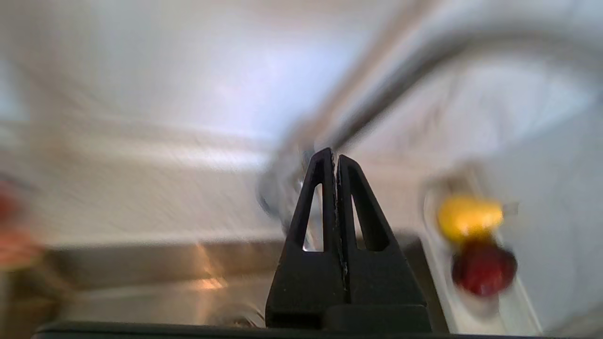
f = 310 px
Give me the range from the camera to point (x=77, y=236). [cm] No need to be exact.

Approximately 27 cm.

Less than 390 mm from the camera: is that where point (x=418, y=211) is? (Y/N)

N

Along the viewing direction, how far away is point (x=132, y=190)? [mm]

The depth is 313 mm.

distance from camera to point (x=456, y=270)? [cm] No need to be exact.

Looks like 44 cm.

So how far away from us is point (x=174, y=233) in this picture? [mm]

That's 314 mm.

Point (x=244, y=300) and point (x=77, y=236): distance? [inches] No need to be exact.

My estimate is 12 in.

